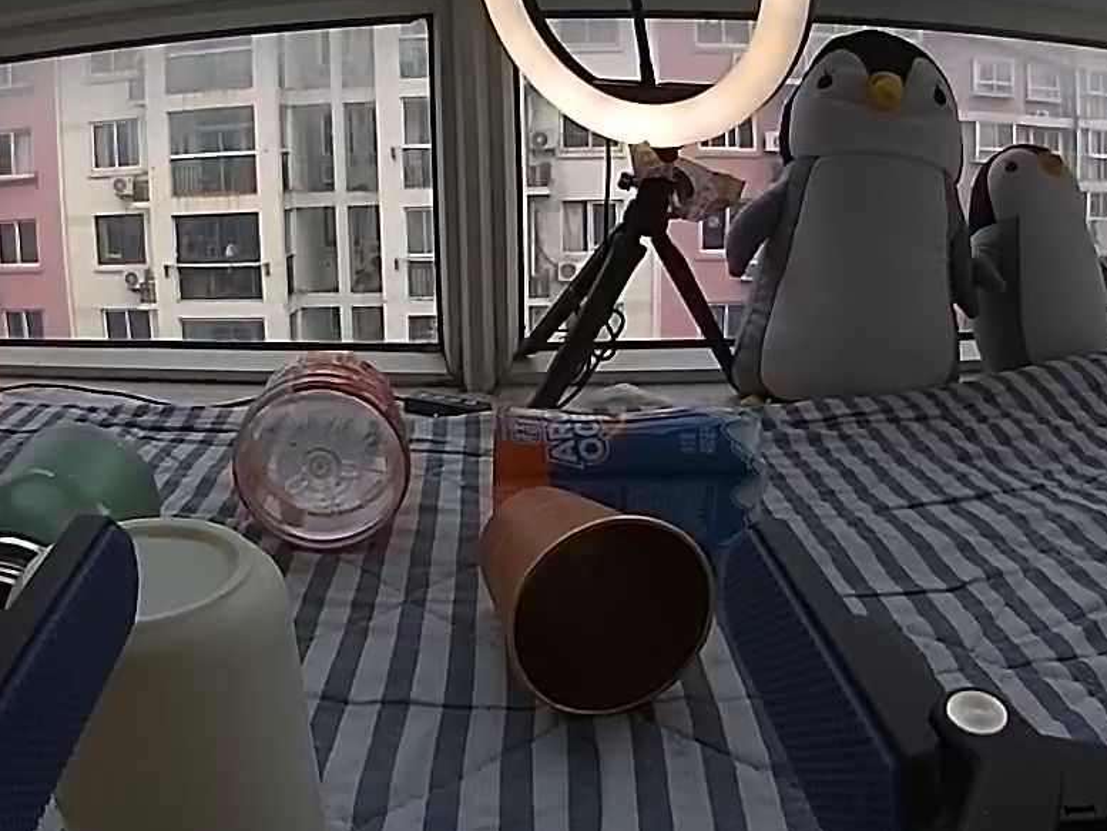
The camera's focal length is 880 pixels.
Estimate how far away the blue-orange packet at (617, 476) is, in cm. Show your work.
Physical span ≈ 11.8 cm
Edge pixels: (492, 470), (756, 483)
Span in pixels = sqrt((756 - 492)^2 + (483 - 470)^2) = 264 px
Depth = focal length * physical span / span in pixels = 880 * 11.8 / 264 = 39.3 cm
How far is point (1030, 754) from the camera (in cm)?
6.0
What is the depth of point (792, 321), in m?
0.607
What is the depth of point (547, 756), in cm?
24.8
